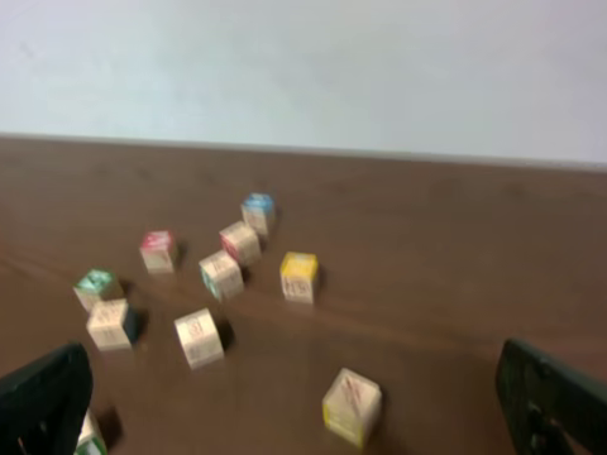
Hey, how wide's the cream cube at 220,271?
0.036 metres

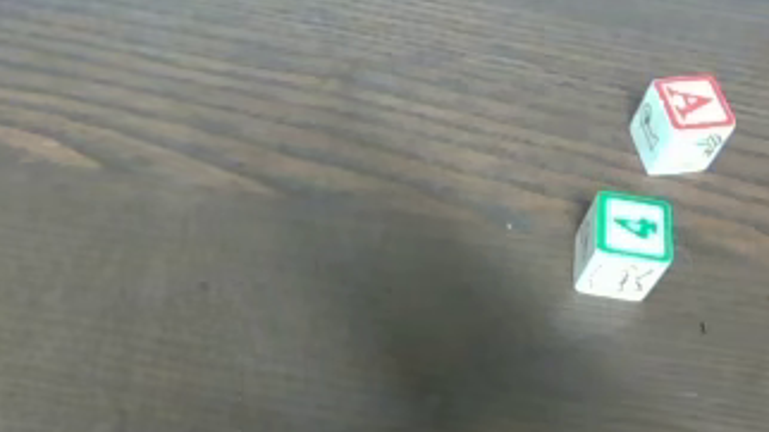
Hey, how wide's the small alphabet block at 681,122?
0.043 metres

